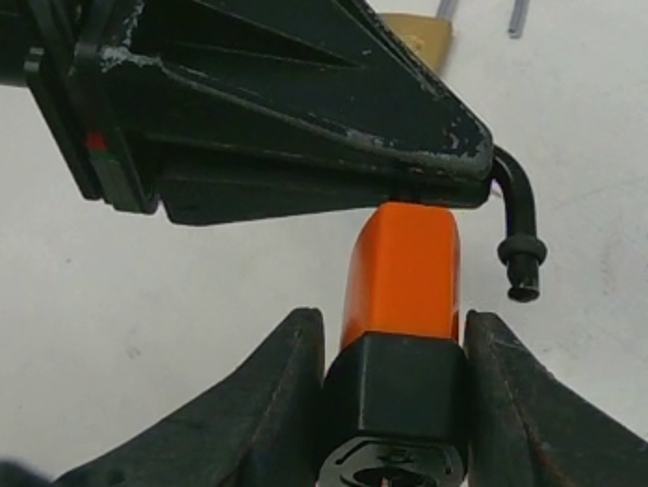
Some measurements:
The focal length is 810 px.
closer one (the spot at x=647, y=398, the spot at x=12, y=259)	The spot at x=647, y=398.
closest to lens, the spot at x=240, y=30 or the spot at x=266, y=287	The spot at x=240, y=30.
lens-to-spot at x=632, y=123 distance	455 millimetres.
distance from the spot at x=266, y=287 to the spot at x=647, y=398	222 millimetres.
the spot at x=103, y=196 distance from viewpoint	204 millimetres.
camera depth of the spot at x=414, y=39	510 millimetres.
